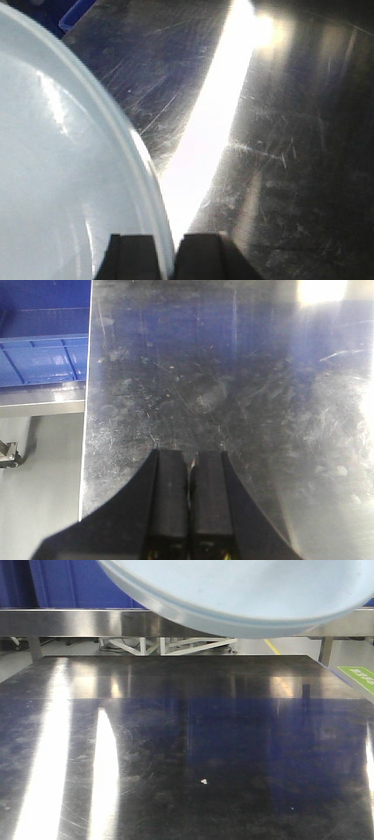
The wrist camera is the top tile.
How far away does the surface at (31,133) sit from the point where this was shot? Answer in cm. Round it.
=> 16 cm
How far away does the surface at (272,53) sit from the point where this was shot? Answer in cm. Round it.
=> 51 cm
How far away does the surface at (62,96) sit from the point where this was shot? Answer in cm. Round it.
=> 15 cm
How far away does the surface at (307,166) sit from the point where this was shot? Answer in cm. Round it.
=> 41 cm
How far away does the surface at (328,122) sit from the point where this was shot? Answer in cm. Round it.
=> 43 cm
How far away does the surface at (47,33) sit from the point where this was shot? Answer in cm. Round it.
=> 13 cm
